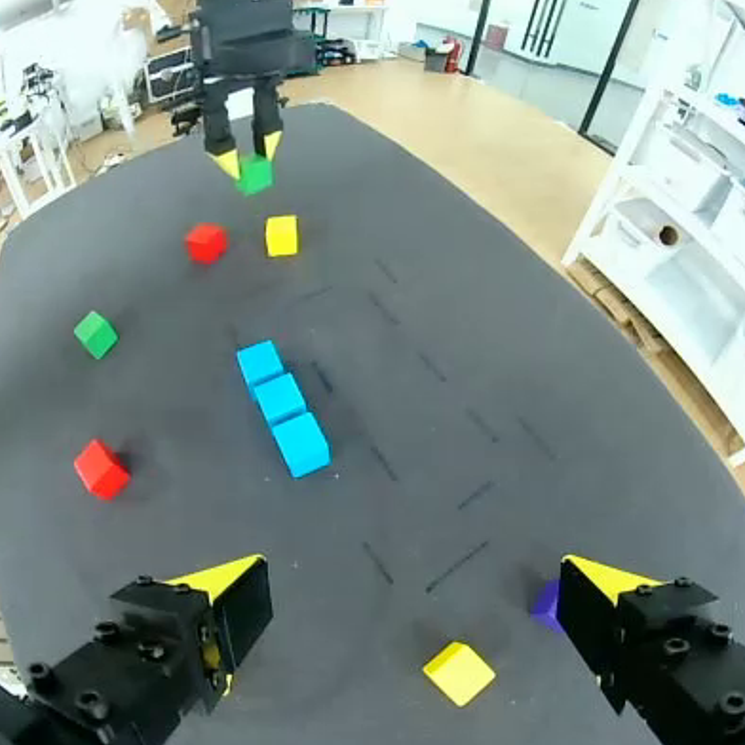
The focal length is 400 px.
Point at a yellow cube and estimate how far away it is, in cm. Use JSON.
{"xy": [457, 671], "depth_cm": 20.4}
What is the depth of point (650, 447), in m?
0.34
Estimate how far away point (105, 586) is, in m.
0.21
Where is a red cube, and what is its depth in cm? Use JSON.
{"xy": [97, 464], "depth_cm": 21.7}
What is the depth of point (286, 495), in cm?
26.7
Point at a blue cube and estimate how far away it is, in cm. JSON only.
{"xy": [299, 439], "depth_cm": 25.7}
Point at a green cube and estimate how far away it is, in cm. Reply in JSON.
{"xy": [97, 335], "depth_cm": 26.9}
